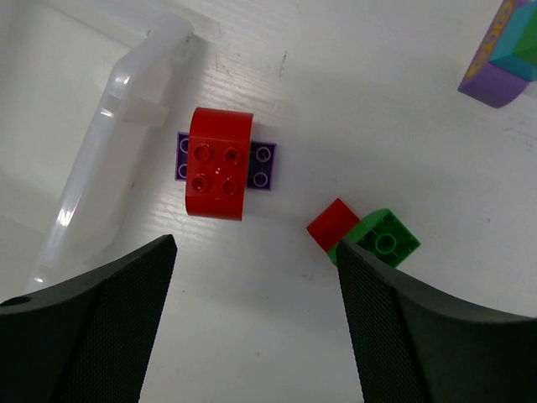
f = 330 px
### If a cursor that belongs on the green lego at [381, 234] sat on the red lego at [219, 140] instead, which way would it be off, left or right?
left

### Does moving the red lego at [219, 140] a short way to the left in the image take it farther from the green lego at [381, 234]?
yes

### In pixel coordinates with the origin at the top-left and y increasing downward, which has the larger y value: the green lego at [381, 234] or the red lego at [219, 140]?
the green lego

